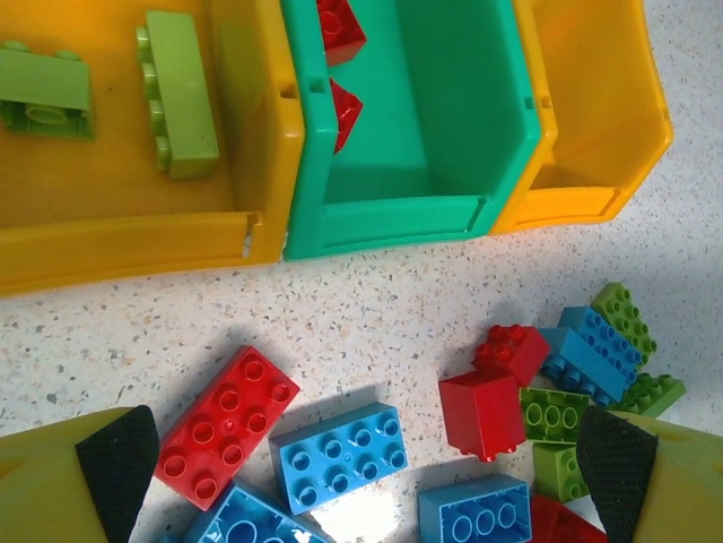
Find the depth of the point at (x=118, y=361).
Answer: Approximately 19.0 centimetres.
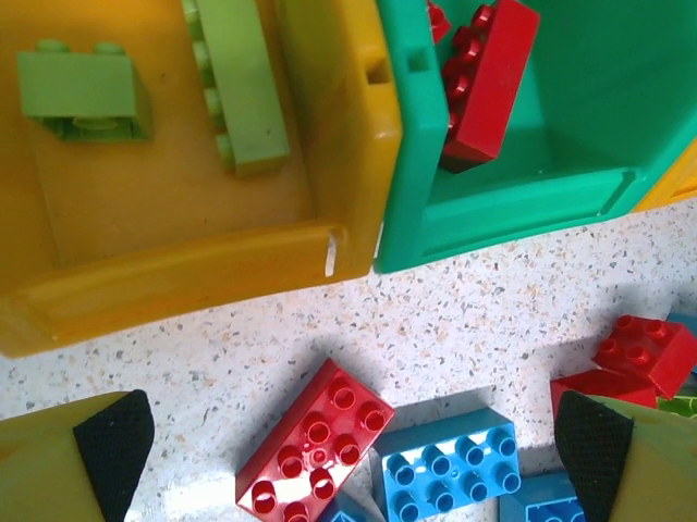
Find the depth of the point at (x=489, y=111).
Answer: Approximately 16.3 centimetres.
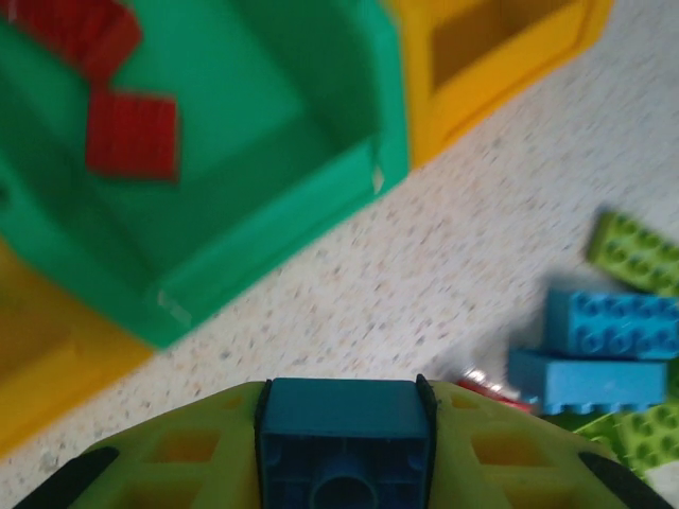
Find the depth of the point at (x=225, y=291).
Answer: Approximately 15.0 centimetres.
